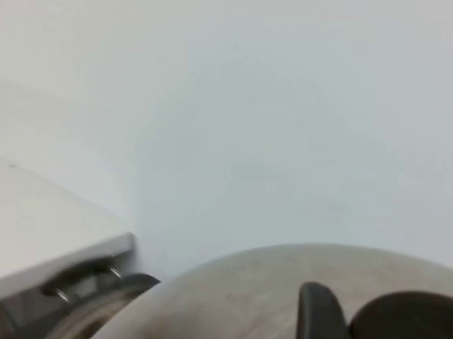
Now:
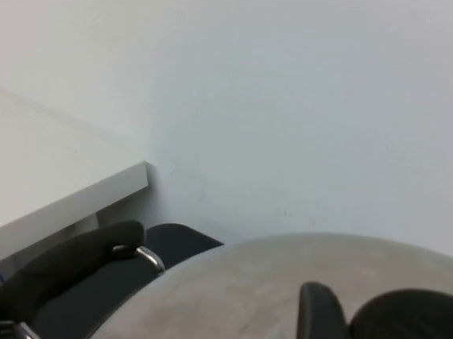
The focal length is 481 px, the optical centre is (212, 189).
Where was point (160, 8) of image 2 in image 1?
[147, 141]
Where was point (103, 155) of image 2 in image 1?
[103, 226]
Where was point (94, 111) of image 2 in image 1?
[101, 195]
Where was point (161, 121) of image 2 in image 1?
[143, 207]
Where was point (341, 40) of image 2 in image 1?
[236, 175]
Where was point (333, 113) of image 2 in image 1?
[234, 214]
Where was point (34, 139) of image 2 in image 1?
[58, 211]
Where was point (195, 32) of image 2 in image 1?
[165, 158]
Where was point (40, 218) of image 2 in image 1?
[56, 263]
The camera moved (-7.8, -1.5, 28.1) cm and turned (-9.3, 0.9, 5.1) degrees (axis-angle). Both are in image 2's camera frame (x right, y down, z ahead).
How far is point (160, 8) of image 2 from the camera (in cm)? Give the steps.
Match in image 1: (147, 141)
Lens distortion: small
With the camera's turn undone = (147, 141) rotated by (9.3, -0.9, -5.1) degrees = (130, 67)
Parallax in y = 67 − 8 = 59 px
Pixels from centre = 67 − 189 = -122 px
Depth = (focal length × move down − pixels from centre × move ahead) ÷ parallax = (481 × (-1.5) − (-122) × 28.1) ÷ 59 = (-721.5 − (-3428.2)) ÷ 59 = 2706.7 ÷ 59 = 45.9 cm
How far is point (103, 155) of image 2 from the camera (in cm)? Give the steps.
Match in image 1: (103, 226)
Lens distortion: small
With the camera's turn undone = (103, 226) rotated by (9.3, -0.9, -5.1) degrees = (95, 158)
Parallax in x = 95 − 103 = -8 px, too small to triangulate
Estimated depth ≈ 59.4 cm
